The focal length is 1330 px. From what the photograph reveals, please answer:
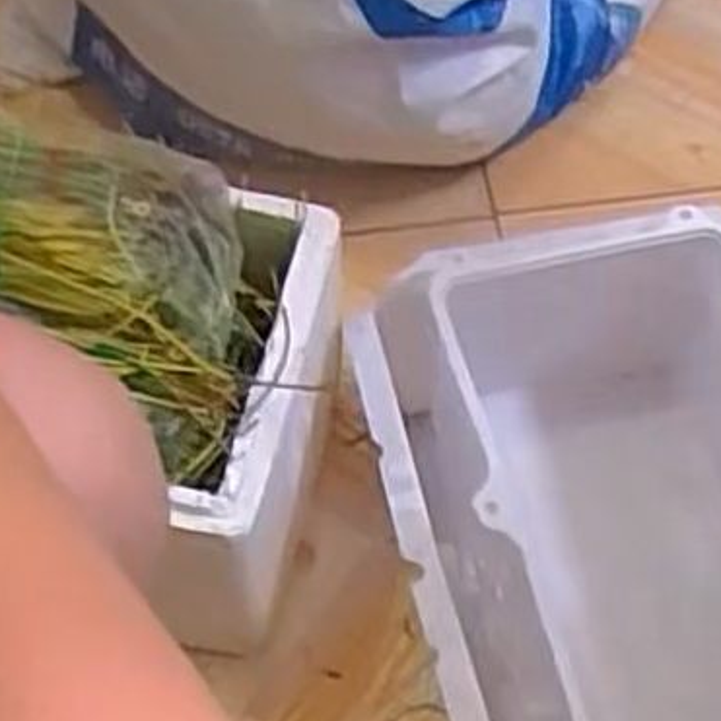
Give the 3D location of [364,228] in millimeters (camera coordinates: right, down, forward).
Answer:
(3, -97, 996)

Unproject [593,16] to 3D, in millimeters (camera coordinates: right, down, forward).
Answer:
(172, -252, 993)

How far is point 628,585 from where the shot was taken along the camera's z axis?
32.94 inches

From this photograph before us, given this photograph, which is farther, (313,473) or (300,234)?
(313,473)

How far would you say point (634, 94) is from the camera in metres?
1.039

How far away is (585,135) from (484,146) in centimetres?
10.9

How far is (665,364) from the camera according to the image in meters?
0.874

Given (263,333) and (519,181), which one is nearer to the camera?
(263,333)

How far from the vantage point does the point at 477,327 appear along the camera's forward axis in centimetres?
82.9

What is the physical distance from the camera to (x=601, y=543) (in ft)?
2.805

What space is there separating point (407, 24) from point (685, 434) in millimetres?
316

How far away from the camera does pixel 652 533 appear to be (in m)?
0.852

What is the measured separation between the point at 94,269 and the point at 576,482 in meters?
0.358

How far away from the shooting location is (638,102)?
40.82 inches

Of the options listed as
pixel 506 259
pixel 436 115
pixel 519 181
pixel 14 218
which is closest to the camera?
pixel 14 218

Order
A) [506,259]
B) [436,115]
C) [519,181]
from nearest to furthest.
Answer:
1. [506,259]
2. [436,115]
3. [519,181]

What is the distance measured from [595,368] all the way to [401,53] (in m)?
0.240

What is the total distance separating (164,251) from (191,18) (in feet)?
0.753

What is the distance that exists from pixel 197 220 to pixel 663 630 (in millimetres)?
383

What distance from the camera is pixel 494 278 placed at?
2.604 ft

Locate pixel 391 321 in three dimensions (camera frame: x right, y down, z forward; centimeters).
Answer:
(2.0, -2.4, 83.5)

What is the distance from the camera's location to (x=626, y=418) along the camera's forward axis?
882 millimetres

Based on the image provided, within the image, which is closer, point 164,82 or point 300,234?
point 300,234
